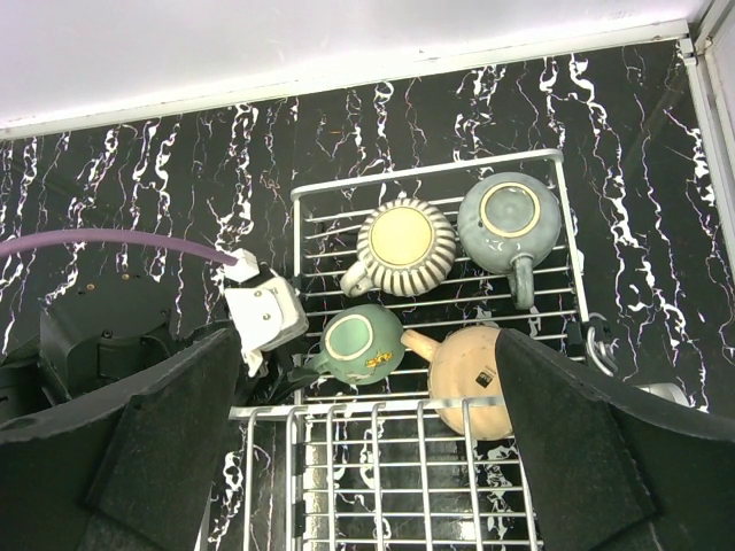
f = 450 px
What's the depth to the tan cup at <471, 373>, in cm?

It's 37.9 cm away.

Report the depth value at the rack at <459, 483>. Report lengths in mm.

Its depth is about 479 mm.

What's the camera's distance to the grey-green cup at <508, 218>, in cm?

It's about 40.8 cm away.

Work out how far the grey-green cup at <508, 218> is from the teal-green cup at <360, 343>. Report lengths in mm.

Somewhere around 180 mm.

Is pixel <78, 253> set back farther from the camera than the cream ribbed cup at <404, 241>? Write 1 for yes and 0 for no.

1

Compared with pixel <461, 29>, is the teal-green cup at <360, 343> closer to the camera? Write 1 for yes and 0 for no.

1

